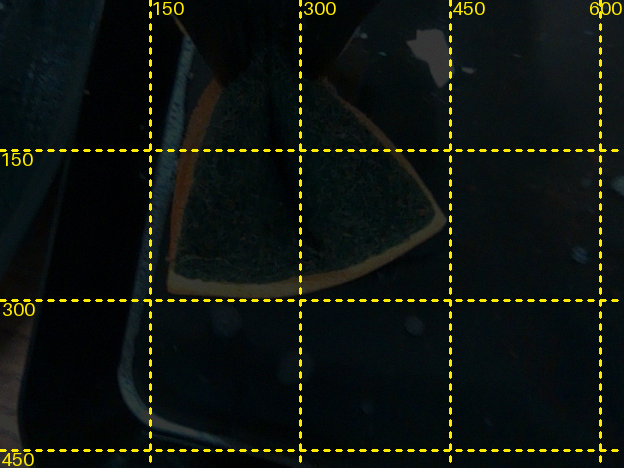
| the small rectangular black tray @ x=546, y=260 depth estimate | 129 mm |
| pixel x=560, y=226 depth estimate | 129 mm |
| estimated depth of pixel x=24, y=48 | 140 mm |
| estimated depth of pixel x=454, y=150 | 132 mm |
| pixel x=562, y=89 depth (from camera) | 131 mm |
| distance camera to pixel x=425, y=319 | 131 mm |
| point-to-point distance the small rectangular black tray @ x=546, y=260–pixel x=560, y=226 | 11 mm |
